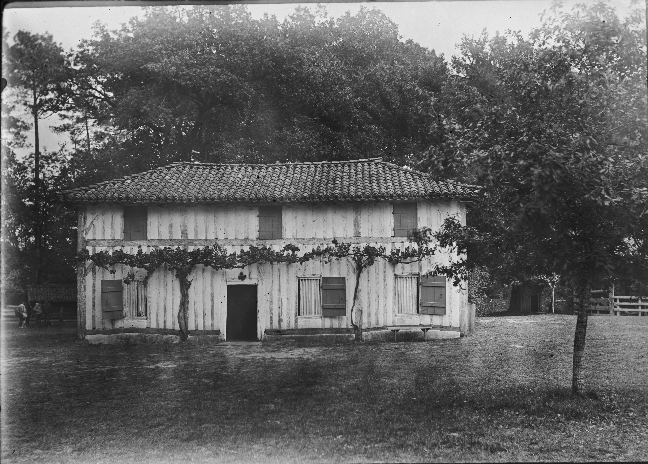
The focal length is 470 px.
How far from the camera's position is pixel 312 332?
12969 mm

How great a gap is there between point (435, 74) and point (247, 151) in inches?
215

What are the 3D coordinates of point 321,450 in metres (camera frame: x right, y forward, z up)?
(-0.03, 5.53, -2.56)

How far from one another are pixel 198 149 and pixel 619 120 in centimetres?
956

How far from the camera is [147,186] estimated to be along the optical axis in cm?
1273

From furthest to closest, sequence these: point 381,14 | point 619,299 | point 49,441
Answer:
point 619,299
point 381,14
point 49,441

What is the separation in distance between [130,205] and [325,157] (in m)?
5.53

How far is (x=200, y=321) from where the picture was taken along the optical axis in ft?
41.7

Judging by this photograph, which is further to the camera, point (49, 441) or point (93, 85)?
point (93, 85)

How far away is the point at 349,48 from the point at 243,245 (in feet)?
19.5

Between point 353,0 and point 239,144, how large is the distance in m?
7.35

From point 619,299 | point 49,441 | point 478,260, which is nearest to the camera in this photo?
point 49,441

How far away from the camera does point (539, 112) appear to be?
7008 millimetres

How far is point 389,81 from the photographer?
10.5 metres

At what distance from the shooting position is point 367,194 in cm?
1263

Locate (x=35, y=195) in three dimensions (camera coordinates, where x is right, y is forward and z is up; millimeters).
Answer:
(-6944, 11367, 886)

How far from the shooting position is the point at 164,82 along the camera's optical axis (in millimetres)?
10992

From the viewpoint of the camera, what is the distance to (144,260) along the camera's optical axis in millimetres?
12664

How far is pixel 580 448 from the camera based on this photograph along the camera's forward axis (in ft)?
17.9

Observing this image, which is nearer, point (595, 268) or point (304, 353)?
point (595, 268)

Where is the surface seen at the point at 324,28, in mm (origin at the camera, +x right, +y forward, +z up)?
(0, 9125, 3942)

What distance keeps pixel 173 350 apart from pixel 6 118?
6624mm

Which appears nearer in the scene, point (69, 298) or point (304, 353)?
point (304, 353)
